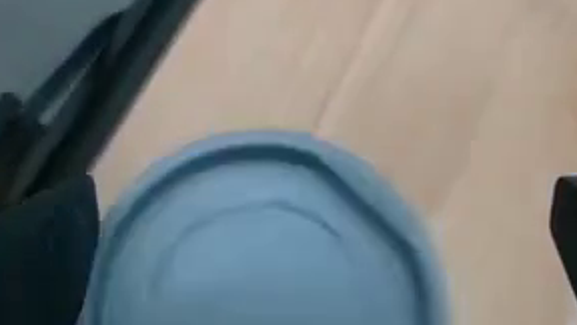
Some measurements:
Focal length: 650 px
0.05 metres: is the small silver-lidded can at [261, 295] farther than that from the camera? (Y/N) Y
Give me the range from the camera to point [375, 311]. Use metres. Its depth is about 0.113 metres.
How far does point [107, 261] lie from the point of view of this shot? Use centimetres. The camera is 11.4 centimetres from point [107, 261].
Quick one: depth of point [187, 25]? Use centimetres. It's 21.3 centimetres away.
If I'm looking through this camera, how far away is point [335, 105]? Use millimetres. Depth: 208 millimetres.
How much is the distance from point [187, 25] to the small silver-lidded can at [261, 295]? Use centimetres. About 12.4 centimetres, straight-line.
